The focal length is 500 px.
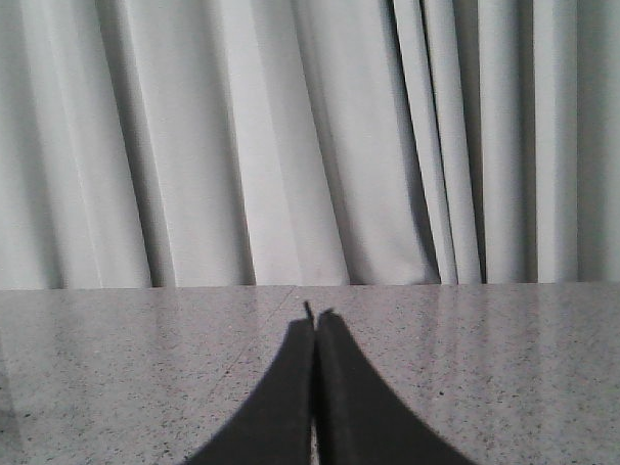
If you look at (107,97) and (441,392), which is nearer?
(441,392)

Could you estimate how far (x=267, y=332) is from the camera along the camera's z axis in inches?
20.83

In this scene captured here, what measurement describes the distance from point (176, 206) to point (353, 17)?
1.125 ft

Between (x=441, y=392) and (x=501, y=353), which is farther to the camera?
(x=501, y=353)

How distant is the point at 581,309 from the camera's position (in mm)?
514

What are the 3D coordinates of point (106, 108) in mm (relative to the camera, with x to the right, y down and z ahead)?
(-281, -171, 698)

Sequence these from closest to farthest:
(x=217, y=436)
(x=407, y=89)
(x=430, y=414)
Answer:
(x=217, y=436), (x=430, y=414), (x=407, y=89)

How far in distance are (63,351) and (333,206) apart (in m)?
0.354

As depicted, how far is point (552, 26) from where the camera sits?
21.24 inches

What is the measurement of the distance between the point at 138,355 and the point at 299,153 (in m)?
0.304

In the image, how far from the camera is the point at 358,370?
8.8 cm

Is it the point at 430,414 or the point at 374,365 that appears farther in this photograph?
the point at 374,365

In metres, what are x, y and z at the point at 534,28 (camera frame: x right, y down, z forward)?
(0.253, -0.230, 0.559)

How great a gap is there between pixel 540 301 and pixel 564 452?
10.32 inches

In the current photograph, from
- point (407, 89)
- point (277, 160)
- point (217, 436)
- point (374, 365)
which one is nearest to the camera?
point (217, 436)

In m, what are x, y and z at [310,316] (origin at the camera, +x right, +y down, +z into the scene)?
(0.001, 0.087, 0.522)

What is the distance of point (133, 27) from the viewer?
0.643 meters

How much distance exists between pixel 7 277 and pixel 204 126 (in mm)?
397

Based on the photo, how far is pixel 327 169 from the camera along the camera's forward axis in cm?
66.4

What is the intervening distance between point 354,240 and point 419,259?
91 millimetres

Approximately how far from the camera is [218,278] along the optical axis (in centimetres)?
71.8

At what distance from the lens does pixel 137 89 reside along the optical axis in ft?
2.277

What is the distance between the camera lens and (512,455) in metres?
0.307
